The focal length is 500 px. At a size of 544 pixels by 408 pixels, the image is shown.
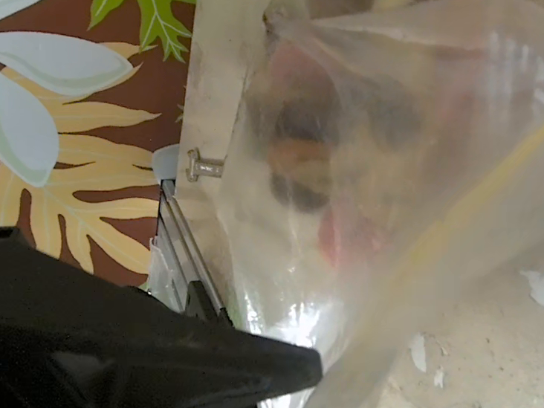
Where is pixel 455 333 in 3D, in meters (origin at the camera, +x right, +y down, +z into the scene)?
(0.068, 0.045, 0.176)

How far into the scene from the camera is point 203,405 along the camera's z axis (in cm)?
14.4

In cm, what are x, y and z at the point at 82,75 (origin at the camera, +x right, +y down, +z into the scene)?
(-19.6, -13.1, 60.4)

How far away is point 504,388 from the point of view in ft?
0.50

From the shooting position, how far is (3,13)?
0.56m

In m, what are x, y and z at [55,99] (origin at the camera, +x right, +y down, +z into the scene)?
(-0.222, -0.106, 0.604)

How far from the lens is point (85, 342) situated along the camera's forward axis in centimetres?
12.2

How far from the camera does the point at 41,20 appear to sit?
1.880 feet

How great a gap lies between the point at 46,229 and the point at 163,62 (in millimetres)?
225

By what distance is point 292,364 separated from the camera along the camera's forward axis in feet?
0.42

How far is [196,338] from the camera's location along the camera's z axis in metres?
0.12

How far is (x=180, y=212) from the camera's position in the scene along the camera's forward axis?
1.940ft

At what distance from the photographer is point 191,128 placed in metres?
0.56

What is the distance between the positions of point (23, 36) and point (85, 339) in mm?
528

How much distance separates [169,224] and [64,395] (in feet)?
1.64

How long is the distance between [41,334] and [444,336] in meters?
0.13

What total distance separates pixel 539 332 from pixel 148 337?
0.11 meters
